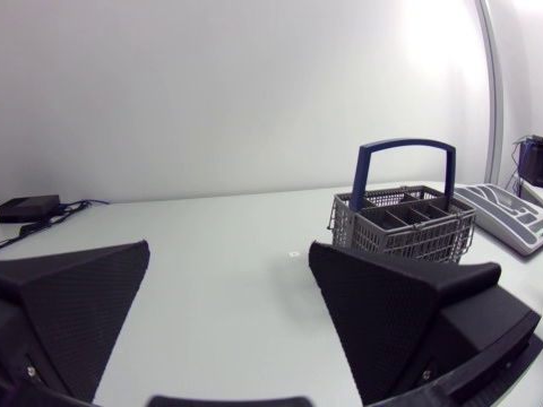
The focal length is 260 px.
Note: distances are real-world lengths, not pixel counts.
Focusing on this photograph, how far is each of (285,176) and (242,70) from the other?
363 millimetres

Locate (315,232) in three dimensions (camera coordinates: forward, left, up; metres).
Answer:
(0.550, -0.095, -0.063)

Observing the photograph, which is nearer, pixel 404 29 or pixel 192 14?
pixel 192 14

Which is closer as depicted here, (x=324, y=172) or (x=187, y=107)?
(x=187, y=107)

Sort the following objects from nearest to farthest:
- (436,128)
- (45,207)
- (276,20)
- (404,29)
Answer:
(45,207) < (276,20) < (404,29) < (436,128)

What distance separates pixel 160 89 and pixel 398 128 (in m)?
0.854

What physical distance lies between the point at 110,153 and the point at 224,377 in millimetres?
727

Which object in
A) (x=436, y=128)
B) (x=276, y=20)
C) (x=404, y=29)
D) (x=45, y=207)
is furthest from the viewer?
(x=436, y=128)

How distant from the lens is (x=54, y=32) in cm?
47.2

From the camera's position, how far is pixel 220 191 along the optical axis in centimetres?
79.8

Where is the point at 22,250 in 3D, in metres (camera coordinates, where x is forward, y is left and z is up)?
(0.382, 0.576, -0.130)

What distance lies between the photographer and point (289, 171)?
82.8 cm

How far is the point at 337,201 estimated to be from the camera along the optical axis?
0.370m

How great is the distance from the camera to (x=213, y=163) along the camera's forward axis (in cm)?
76.4

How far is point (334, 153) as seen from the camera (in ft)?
2.768

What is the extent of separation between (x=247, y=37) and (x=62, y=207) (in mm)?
798

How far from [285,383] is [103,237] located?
1.641 feet

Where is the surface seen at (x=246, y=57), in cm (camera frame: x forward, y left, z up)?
(67.6, 6.3, 43.7)

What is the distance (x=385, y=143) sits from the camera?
313 mm

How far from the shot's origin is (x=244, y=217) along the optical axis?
0.632 metres

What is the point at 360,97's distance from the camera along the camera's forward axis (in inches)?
31.51

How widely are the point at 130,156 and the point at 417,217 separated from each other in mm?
763

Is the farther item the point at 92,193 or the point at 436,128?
the point at 436,128
